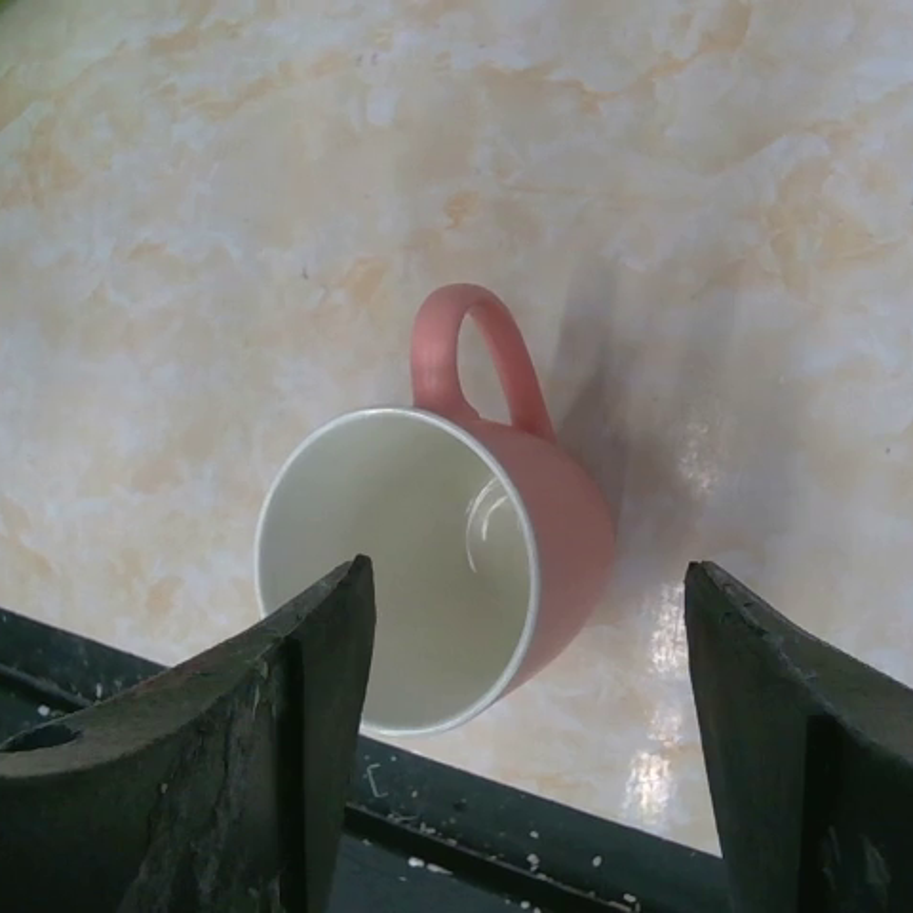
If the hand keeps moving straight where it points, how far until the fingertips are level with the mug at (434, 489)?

The mug at (434, 489): 8.8 cm.

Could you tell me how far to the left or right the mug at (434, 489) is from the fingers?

My estimate is 3.4 cm to the left.

